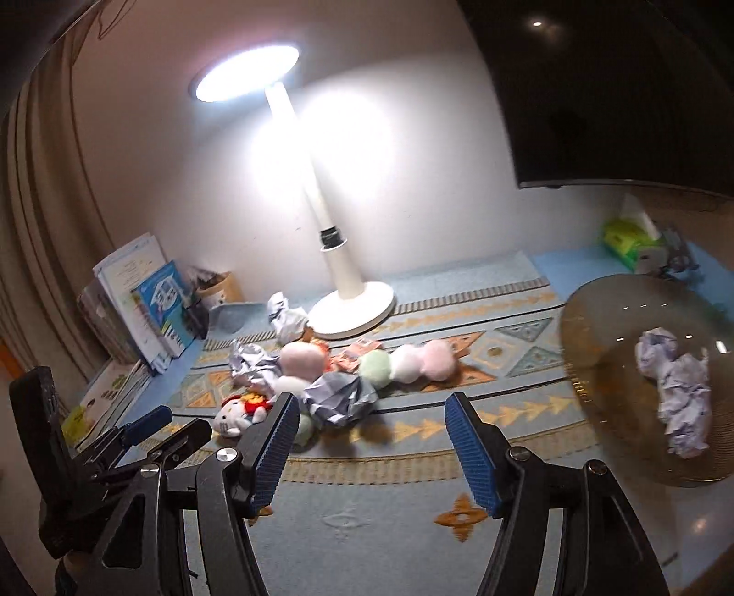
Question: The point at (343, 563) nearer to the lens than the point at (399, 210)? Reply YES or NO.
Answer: YES

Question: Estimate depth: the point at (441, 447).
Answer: 237mm

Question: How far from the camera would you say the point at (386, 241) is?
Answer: 514mm

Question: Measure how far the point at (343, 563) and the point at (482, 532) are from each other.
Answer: 113mm

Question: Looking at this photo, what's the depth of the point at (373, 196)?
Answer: 470mm

